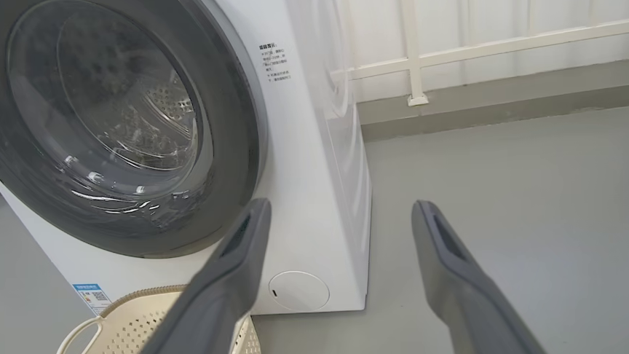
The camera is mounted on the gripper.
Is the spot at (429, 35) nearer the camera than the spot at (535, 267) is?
nope
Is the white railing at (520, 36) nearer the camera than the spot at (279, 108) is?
nope
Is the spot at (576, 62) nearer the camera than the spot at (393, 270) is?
nope
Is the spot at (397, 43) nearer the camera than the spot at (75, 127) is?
nope
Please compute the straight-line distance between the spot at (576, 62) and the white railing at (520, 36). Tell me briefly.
About 10.0 inches.
